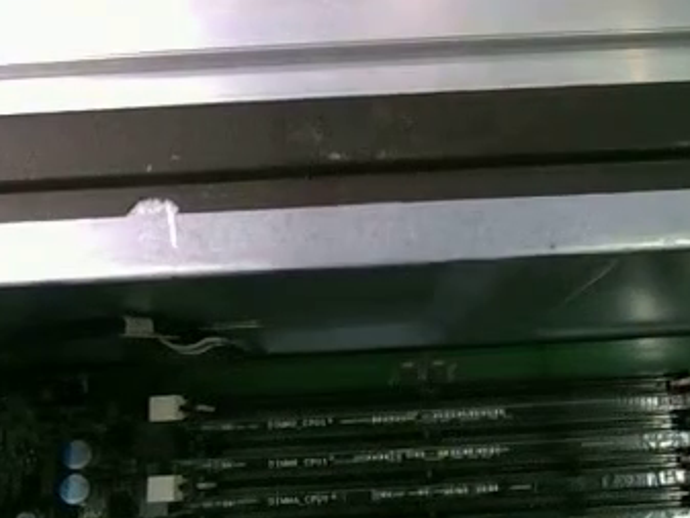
**Question:** How far is the spot at (201, 93) from where the picture was taken?
**Answer:** 27.0 cm

**Question:** How far is the spot at (183, 13) from where the picture was taken?
**Answer:** 27.8 cm

**Question:** How far is the spot at (134, 242) from where the picture was taken?
**Answer:** 8.5 cm

**Question:** How far is the spot at (119, 324) from where the picture was taken?
**Answer:** 18.6 cm

**Question:** How far is the spot at (615, 70) from where the picture was taken?
**Answer:** 26.9 cm

**Question:** How far is the spot at (334, 449) from where the picture was taken?
**Answer:** 22.5 cm

